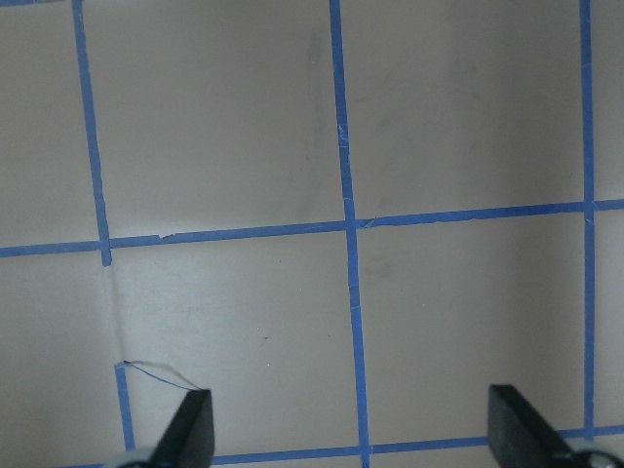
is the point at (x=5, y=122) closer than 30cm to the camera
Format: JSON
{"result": false}

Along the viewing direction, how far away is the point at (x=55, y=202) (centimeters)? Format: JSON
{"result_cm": 44.6}

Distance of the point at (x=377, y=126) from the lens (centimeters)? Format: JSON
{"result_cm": 43.8}

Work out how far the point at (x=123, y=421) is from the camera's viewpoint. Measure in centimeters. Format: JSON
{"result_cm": 47.3}

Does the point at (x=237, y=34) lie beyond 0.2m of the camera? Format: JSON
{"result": true}

